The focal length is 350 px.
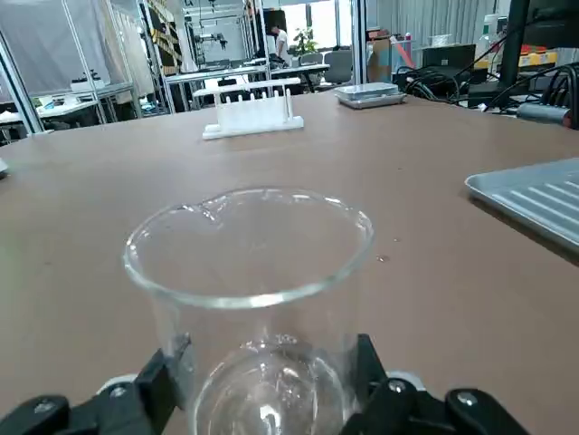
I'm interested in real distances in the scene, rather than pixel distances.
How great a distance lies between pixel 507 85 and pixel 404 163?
0.636 m

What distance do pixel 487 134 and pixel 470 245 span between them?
0.364m

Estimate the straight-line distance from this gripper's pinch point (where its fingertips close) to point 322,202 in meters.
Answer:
0.067

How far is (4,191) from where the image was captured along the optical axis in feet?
1.877

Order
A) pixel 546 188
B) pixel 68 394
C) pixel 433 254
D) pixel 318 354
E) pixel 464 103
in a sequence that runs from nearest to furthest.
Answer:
pixel 318 354, pixel 68 394, pixel 433 254, pixel 546 188, pixel 464 103

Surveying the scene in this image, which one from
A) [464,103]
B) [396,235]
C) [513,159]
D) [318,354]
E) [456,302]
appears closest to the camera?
[318,354]

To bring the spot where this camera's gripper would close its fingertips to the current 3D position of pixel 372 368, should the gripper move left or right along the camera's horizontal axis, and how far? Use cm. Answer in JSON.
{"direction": "right", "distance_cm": 3.5}

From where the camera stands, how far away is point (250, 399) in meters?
0.144

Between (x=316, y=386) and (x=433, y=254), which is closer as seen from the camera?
(x=316, y=386)

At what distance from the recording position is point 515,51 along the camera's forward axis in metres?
0.923

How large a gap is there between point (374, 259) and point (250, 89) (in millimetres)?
602

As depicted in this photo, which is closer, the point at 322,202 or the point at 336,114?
the point at 322,202

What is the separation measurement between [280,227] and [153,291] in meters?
0.077

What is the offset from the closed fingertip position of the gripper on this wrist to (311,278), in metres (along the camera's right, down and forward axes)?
(0.019, -0.026, 0.013)

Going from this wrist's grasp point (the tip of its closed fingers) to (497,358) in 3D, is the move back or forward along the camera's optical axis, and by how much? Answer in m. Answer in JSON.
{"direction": "forward", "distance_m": 0.019}

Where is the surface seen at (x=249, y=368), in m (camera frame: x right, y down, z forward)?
(-0.016, 0.059, 0.138)

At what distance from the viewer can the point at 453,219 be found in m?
0.311

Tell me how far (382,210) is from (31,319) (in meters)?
0.302

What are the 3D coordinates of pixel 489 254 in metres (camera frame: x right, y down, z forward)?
(0.147, 0.026, 0.257)

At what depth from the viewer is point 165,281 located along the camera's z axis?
0.477 ft

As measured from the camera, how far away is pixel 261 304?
108 millimetres

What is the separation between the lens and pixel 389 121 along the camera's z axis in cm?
72.3

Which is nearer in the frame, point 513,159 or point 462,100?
point 513,159

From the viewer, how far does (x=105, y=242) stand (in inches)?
13.83

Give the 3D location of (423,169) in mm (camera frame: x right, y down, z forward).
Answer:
(167, -63, 438)

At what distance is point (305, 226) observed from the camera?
6.60 inches

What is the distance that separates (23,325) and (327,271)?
0.226 m
